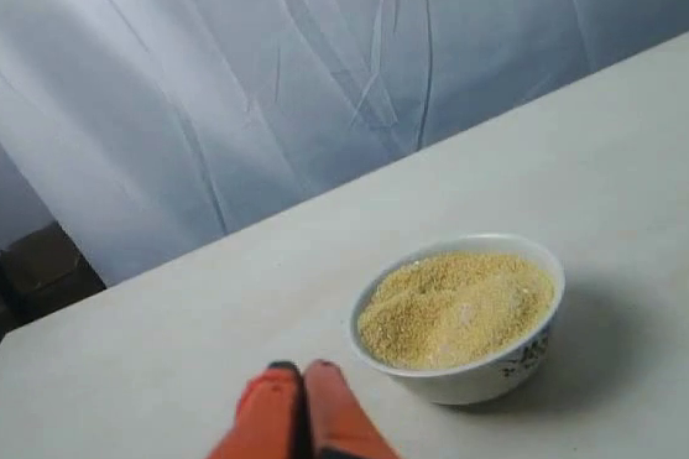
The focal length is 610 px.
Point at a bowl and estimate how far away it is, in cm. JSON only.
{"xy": [483, 380], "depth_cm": 31.6}
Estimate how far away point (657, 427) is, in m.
0.30
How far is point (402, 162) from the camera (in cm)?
68.9
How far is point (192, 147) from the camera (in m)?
0.81
